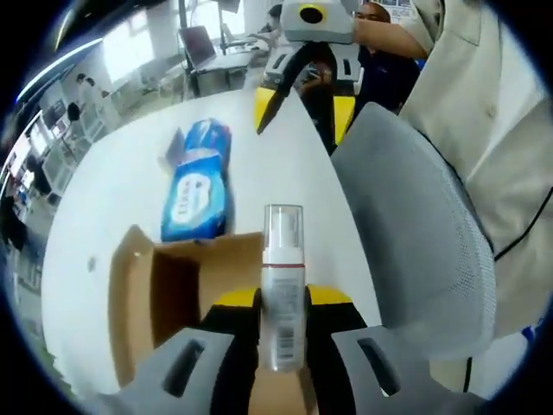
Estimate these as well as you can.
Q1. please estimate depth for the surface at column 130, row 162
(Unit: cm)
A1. 41.7 centimetres

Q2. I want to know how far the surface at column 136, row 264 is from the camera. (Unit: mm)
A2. 211 millimetres

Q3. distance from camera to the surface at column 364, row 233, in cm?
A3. 33.8 centimetres

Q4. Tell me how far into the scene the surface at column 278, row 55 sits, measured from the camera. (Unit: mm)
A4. 138 millimetres

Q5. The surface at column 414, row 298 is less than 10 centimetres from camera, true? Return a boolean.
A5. False

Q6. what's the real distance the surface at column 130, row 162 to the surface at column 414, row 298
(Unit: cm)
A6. 78.1 centimetres

